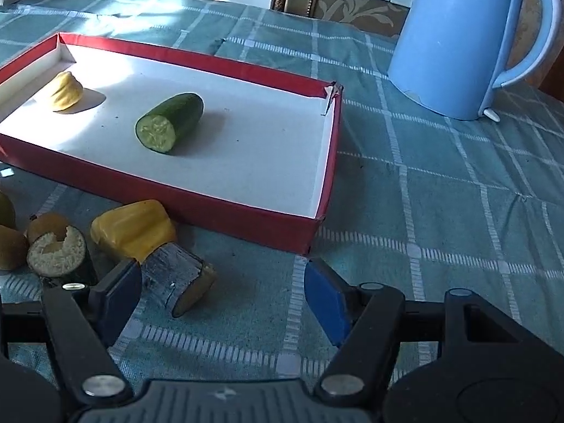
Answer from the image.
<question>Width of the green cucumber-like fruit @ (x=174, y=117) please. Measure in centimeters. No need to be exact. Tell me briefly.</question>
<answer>The real width of the green cucumber-like fruit @ (x=174, y=117) is roughly 3 cm.</answer>
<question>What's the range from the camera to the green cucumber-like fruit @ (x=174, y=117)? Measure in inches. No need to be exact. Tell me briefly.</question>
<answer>The depth of the green cucumber-like fruit @ (x=174, y=117) is 12 in.</answer>
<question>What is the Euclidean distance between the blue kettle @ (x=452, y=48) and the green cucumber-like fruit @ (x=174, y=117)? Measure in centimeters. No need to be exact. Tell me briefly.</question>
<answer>The blue kettle @ (x=452, y=48) and the green cucumber-like fruit @ (x=174, y=117) sit about 35 cm from each other.</answer>
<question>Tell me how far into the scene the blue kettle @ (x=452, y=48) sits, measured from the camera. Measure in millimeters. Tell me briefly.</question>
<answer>The distance from the camera to the blue kettle @ (x=452, y=48) is 423 mm.</answer>
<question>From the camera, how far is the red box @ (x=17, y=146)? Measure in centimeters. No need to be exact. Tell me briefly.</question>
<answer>Measured from the camera, the red box @ (x=17, y=146) is 28 cm away.</answer>
